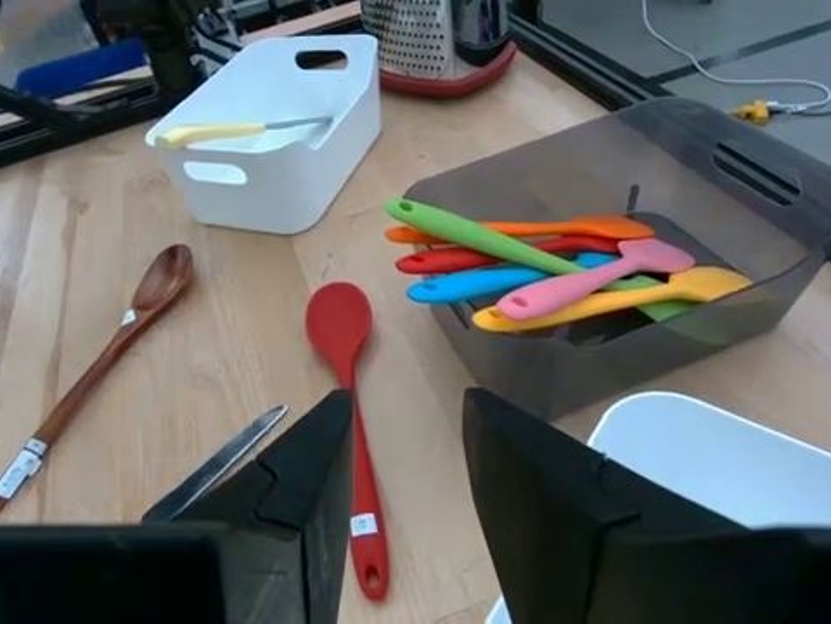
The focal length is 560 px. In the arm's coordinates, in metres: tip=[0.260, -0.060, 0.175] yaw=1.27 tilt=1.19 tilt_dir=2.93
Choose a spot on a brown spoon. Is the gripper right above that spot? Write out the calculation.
Brown spoon: pixel (109, 354)
Going straight down, the gripper lands: below the image
Offset right in the image ≈ -0.219 m
Offset up in the image ≈ 0.200 m
Image right, in the arm's axes = (cos(yaw), sin(yaw)) = (cos(1.27), sin(1.27)) = (0.296, 0.955)
Image up, in the arm's axes = (-sin(yaw), cos(yaw)) = (-0.955, 0.296)
Move = offset right × image right + offset up × image up = -0.219 × (0.296, 0.955) + 0.200 × (-0.955, 0.296) = (-0.256, -0.150) m
New position = tip + move = (0.260, -0.060) + (-0.256, -0.150) = (0.004, -0.210) m
Distance to move = √((-0.256)² + (-0.150)²) = 0.297 m
Lined up (within 0.02 m)? 0.297 ≥ 0.02, so no
